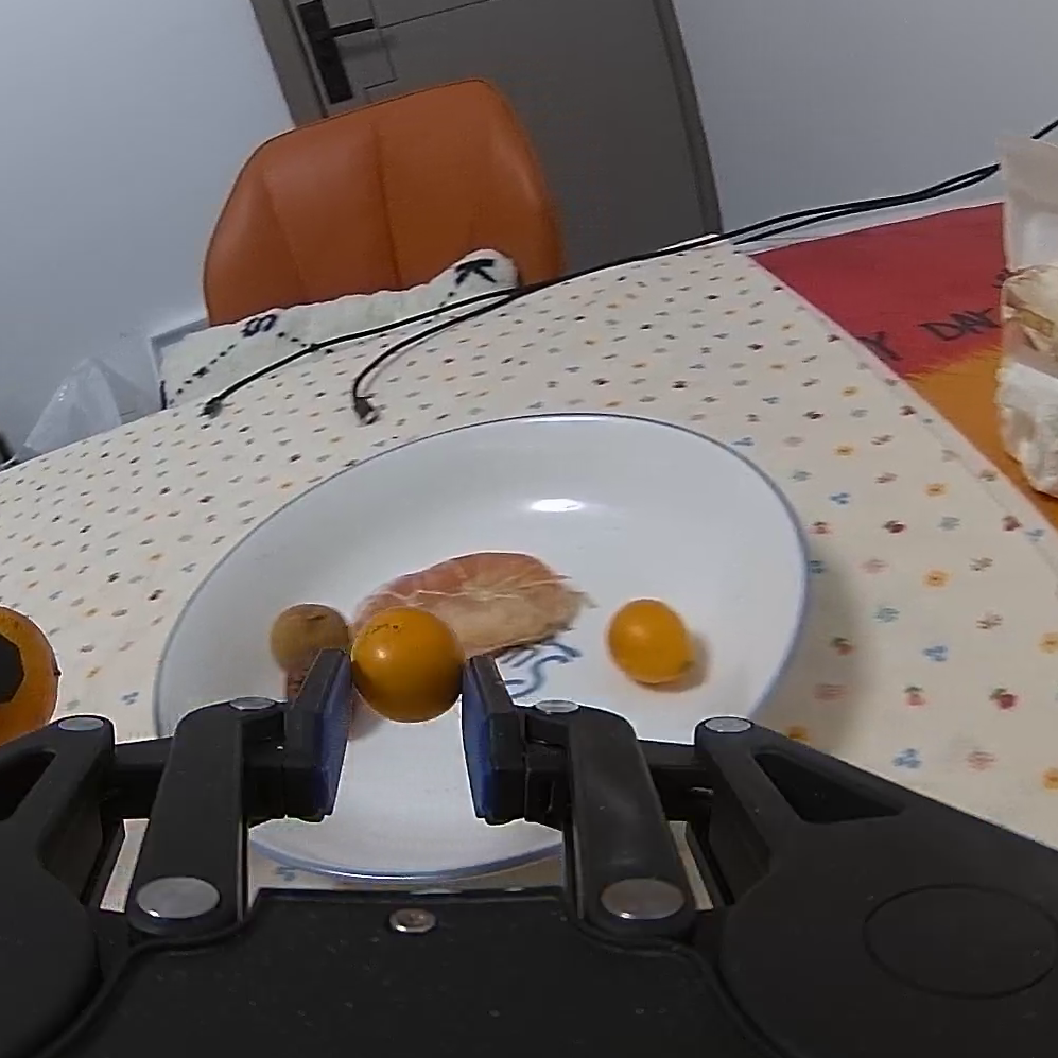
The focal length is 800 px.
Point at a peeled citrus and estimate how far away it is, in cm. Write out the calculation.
Location: (475, 596)
Edge pixels: (361, 603), (585, 603)
Span in pixels = 585 − 361 = 224 px
True span ≈ 7.7 cm
Depth = focal length × true span ÷ span in pixels = 800 × 7.7 ÷ 224 = 27.5 cm
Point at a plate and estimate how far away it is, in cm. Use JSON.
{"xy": [752, 482], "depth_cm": 24.2}
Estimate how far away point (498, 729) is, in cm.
10.2
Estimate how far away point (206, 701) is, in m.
0.248
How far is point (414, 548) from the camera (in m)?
0.314
